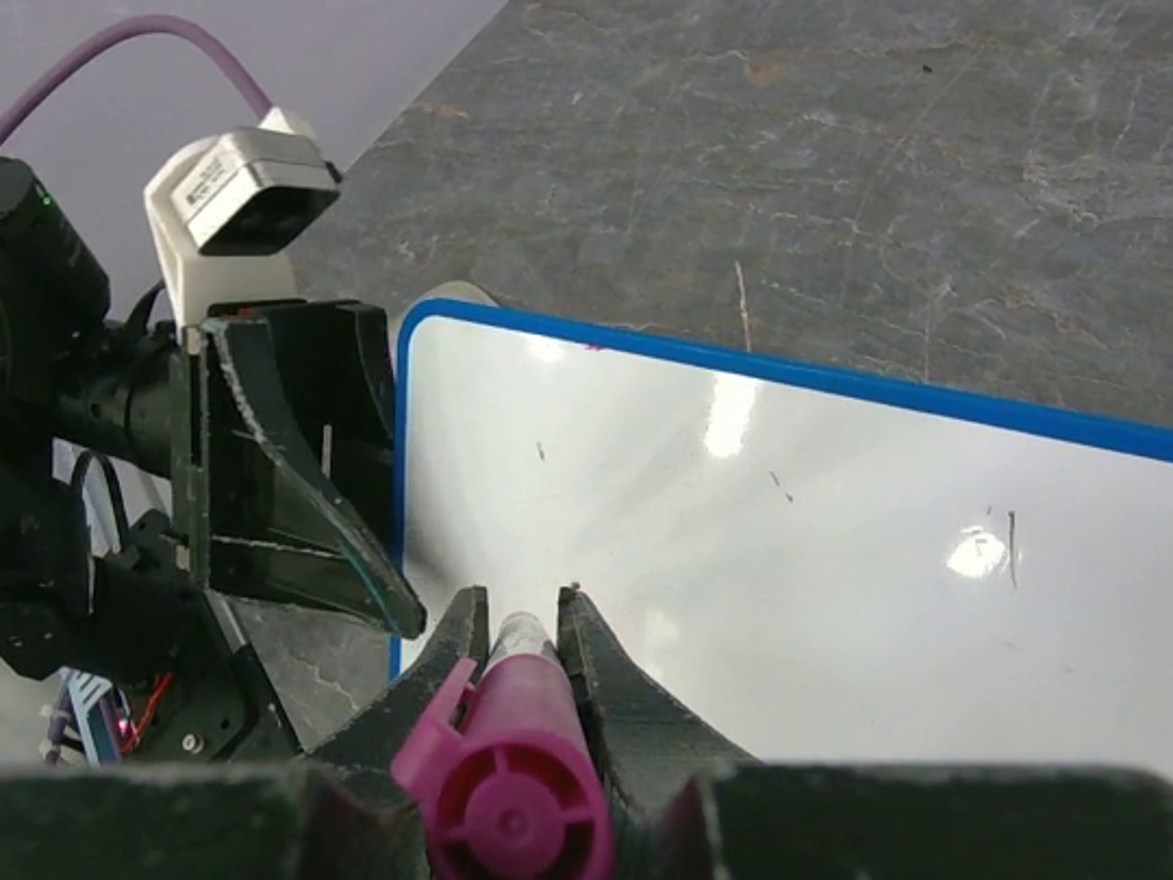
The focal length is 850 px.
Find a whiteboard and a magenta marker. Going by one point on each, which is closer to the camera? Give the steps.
Whiteboard: at (861, 568), depth ≈ 21.1 cm
Magenta marker: at (500, 778), depth ≈ 7.0 cm
Comparison: 7.0 < 21.1
Closer: magenta marker
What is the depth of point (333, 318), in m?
0.327
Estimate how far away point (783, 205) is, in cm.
43.3
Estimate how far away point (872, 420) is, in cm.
20.0
